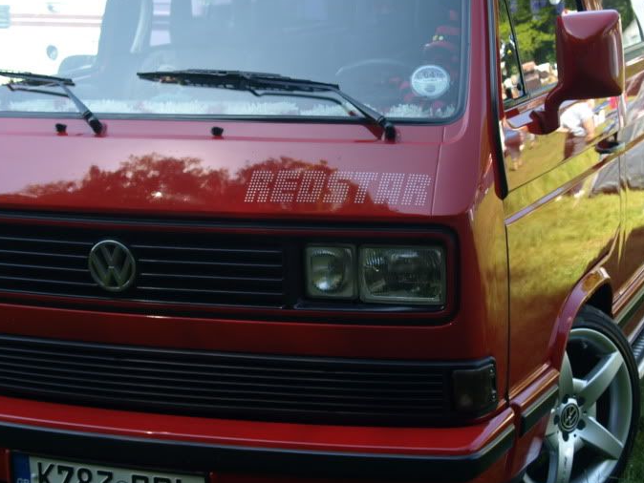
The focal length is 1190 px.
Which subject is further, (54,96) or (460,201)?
(54,96)

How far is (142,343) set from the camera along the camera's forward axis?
3.21 metres

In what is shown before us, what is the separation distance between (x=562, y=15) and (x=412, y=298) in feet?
3.17

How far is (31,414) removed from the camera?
10.7 feet

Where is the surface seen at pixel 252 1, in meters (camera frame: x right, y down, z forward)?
(-0.21, -0.73, 3.61)

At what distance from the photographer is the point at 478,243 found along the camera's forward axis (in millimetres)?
3033

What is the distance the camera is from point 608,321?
4143mm

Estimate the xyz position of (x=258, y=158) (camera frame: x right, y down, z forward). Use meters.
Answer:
(-0.17, -0.22, 3.14)

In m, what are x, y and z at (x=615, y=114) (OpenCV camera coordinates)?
(1.08, -0.47, 4.38)

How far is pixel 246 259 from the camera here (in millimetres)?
3104

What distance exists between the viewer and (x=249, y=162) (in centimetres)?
314

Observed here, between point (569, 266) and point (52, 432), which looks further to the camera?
point (569, 266)

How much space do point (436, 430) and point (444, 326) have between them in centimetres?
27

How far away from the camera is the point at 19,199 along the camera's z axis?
3.28 meters

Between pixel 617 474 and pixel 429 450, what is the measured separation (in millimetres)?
1540

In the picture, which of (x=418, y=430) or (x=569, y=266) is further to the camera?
(x=569, y=266)

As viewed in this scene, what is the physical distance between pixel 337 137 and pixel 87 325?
0.85 meters

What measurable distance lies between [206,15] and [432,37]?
28.4 inches

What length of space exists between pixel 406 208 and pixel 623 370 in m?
1.62

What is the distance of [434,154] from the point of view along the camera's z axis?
3.07 meters

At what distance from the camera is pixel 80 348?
327 centimetres
